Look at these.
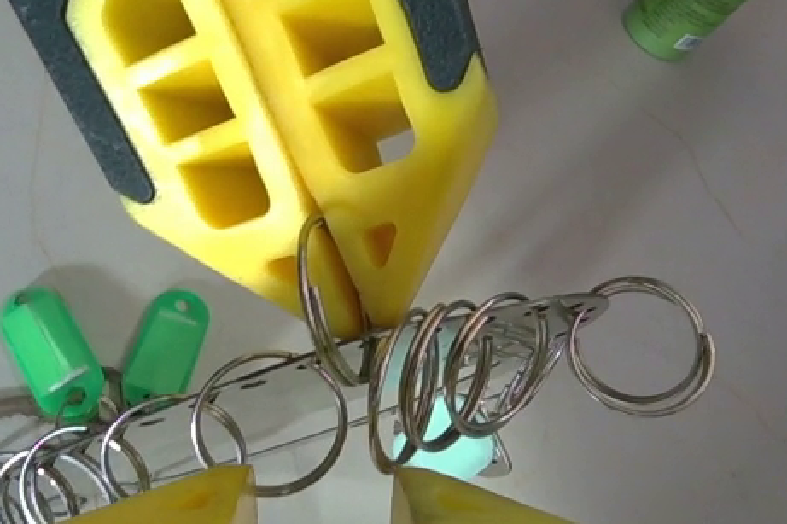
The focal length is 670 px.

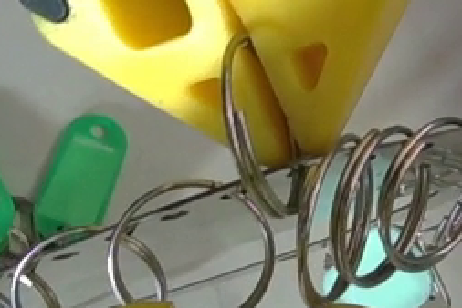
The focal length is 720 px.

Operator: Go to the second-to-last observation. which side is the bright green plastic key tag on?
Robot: left
